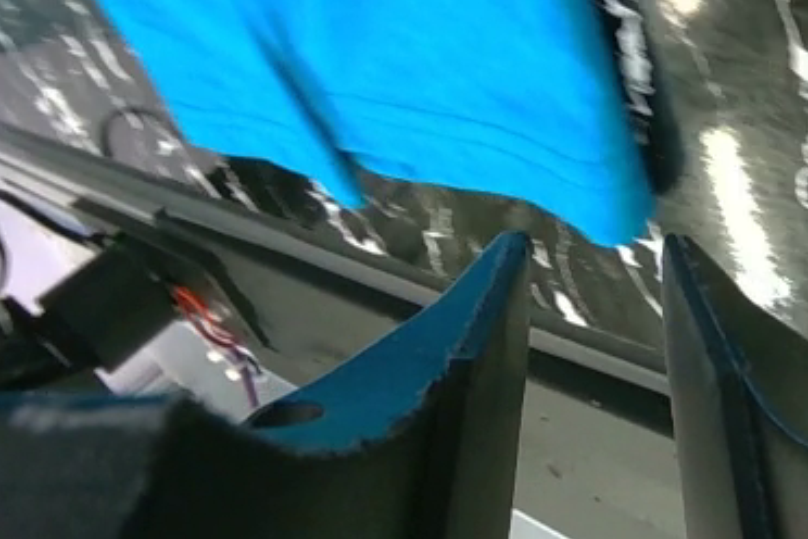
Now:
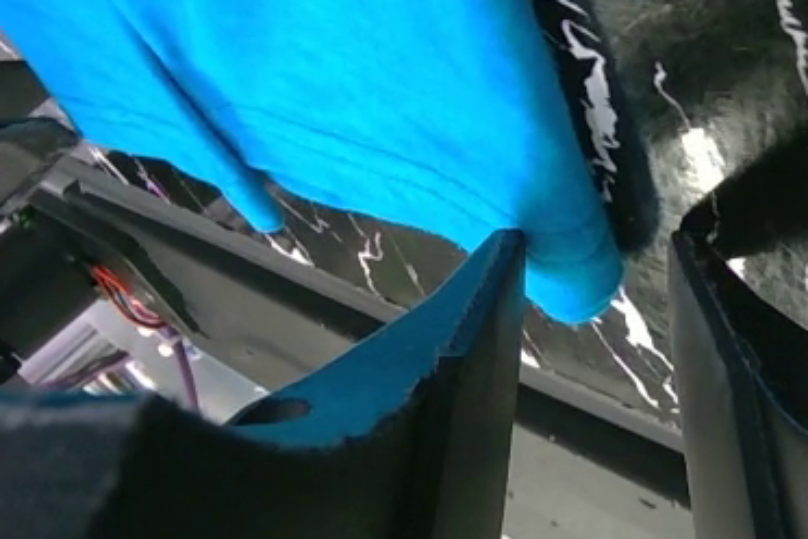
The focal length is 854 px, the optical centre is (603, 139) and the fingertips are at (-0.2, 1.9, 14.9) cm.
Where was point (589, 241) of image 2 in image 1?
[626, 171]
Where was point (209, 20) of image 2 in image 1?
[323, 10]
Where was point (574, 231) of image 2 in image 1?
[614, 160]
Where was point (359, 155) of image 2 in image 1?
[435, 123]
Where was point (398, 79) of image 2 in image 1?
[472, 48]
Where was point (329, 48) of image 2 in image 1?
[417, 30]
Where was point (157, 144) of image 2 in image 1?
[255, 142]
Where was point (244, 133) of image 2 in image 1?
[337, 119]
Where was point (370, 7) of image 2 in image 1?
out of view
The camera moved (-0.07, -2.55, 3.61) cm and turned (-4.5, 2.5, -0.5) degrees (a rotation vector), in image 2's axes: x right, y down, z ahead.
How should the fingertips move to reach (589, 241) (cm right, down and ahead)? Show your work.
Match in image 1: (626, 171)
Lens distortion: small
Corrected for the turn = (626, 171) rotated by (4.5, -2.5, 0.5) degrees = (589, 104)
Parallax in y = 104 - 241 = -137 px
Pixels from centre = 104 - 139 = -35 px
Depth = (focal length × move down - pixels from centre × move ahead) / parallax = (854 × (-2.55) - (-35) × 3.61) / (-137) = (-2177.7 - (-126.35)) / (-137) = -2051.35 / (-137) = 15.0 cm
Right of the camera = (x - centre x) × depth / focal length = (589 - 603) × 15.0 / 854 = -0.2 cm
Down from the camera = (y - centre y) × depth / focal length = (241 - 139) × 15.0 / 854 = 1.8 cm
From the fingertips = (right, down, depth) - fingertips = (-0.2, 1.8, 15.0) - (-0.2, 1.9, 14.9) = (0.0, -0.1, 0.1) cm
Is that point where the fingertips would close? yes
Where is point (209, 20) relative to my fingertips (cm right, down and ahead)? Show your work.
Match in image 1: (323, 10)
Lens distortion: small
Corrected for the turn = (323, 10) rotated by (4.5, -2.5, 0.5) degrees = (278, -65)
Parallax in y = -65 - 20 = -85 px
Pixels from centre = -65 - 139 = -204 px
Depth = (focal length × move down - pixels from centre × move ahead) / parallax = (854 × (-2.55) - (-204) × 3.61) / (-85) = (-2177.7 - (-736.44)) / (-85) = -1441.26 / (-85) = 17.0 cm
Right of the camera = (x - centre x) × depth / focal length = (209 - 603) × 17.0 / 854 = -7.8 cm
Down from the camera = (y - centre y) × depth / focal length = (20 - 139) × 17.0 / 854 = -2.4 cm
From the fingertips = (right, down, depth) - fingertips = (-7.8, -2.4, 17.0) - (-0.2, 1.9, 14.9) = (-7.6, -4.3, 2.1) cm
Is that point where the fingertips would close? no
